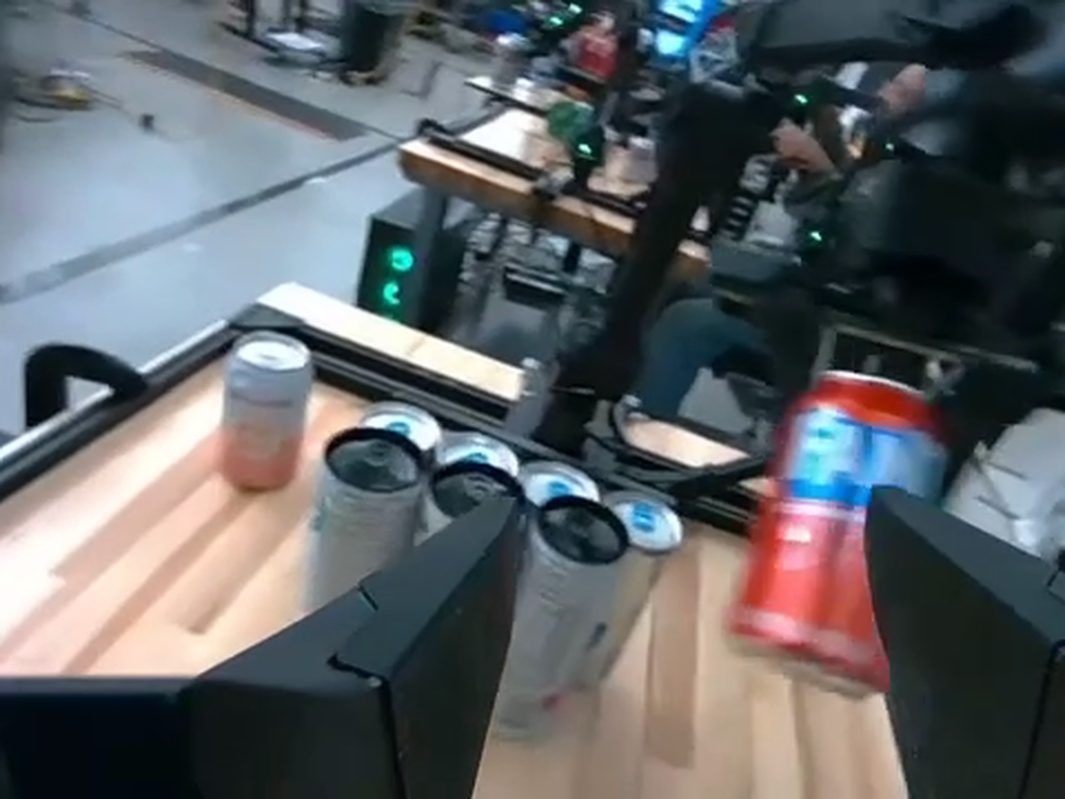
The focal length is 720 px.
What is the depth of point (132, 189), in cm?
291.8
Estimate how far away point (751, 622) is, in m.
0.29
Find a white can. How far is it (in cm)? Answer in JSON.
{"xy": [469, 480], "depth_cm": 39.6}
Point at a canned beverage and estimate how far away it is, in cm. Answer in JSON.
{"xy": [267, 365], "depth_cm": 55.8}
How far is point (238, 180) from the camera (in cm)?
333.0
